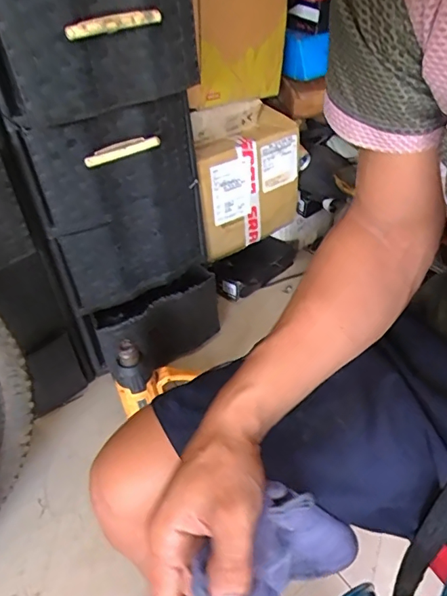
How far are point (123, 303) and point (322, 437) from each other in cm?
73.8

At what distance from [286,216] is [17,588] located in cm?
98.6

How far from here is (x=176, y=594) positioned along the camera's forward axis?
0.30m

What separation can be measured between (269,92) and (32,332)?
735 millimetres

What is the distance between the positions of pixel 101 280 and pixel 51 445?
14.50 inches

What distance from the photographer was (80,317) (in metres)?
1.06

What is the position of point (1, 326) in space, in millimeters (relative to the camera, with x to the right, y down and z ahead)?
(-348, 45, 780)

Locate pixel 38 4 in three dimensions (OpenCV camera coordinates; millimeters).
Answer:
(-254, -402, 690)

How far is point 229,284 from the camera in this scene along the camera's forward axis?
1.32 metres

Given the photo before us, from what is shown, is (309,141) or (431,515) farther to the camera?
(309,141)

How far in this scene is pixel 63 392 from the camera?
111.8 centimetres

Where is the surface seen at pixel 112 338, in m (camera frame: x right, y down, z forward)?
(-0.234, 0.086, 1.040)

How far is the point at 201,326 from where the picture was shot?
122.9 cm

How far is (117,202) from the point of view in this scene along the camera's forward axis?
0.96 metres

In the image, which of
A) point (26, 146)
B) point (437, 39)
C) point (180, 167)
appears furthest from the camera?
point (180, 167)

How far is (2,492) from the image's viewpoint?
877mm

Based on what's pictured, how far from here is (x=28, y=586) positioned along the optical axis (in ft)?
2.77

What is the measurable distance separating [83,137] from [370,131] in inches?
25.32

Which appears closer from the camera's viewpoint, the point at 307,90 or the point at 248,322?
the point at 307,90

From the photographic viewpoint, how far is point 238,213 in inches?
46.44

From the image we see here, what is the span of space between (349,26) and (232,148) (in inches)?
32.34

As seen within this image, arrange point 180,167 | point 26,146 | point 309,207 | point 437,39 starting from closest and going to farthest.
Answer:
point 437,39 < point 26,146 < point 180,167 < point 309,207

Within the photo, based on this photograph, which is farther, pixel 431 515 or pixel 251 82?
pixel 251 82
